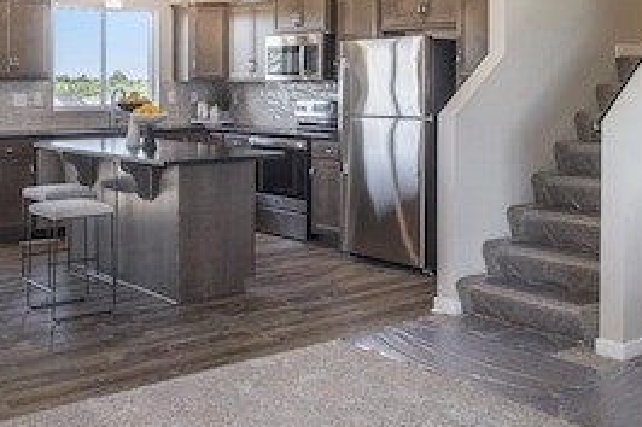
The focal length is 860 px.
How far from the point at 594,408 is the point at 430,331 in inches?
46.5

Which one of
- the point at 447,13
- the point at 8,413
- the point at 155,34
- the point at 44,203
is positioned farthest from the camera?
the point at 155,34

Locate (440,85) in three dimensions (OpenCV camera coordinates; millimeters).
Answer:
(862, -950, 6373)

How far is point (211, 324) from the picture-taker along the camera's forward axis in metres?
4.92

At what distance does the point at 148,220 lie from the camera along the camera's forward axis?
5550mm

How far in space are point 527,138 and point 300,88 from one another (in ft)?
9.67

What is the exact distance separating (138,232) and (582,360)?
2770mm

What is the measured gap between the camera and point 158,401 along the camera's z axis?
12.2 ft

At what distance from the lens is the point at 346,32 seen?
7.31 m

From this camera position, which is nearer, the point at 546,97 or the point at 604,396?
the point at 604,396

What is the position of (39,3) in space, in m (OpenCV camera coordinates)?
(-2.57, -1.91, 7.42)

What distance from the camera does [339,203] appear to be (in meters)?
7.14

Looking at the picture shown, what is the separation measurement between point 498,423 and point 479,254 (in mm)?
1985

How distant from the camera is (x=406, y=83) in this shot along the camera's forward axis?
640 cm

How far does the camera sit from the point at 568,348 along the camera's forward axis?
4.78m

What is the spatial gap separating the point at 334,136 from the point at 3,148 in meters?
2.84

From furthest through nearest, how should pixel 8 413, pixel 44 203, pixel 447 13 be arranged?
pixel 447 13 → pixel 44 203 → pixel 8 413

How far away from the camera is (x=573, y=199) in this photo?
569 centimetres

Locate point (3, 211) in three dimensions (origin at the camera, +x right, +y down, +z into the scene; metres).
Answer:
(-2.74, -0.01, 7.19)

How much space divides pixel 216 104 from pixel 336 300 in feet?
12.6

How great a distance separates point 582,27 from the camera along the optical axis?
6.05 meters

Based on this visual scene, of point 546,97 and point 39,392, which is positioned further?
point 546,97

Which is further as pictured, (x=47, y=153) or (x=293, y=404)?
(x=47, y=153)
